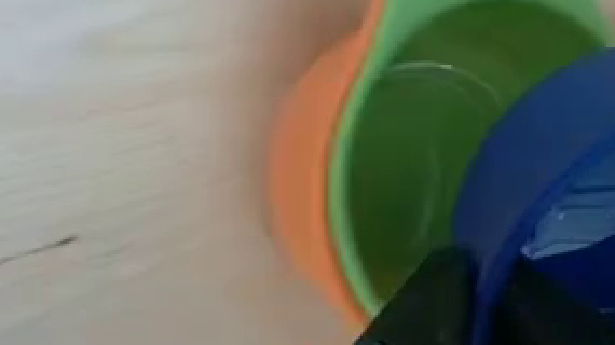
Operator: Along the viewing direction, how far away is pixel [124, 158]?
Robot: approx. 16.9 centimeters
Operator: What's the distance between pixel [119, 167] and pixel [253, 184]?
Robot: approx. 3.2 centimeters
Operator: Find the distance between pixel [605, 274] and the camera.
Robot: approx. 12.7 centimeters
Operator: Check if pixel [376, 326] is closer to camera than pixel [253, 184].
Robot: yep
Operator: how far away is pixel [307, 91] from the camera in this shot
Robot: approx. 17.6 centimeters
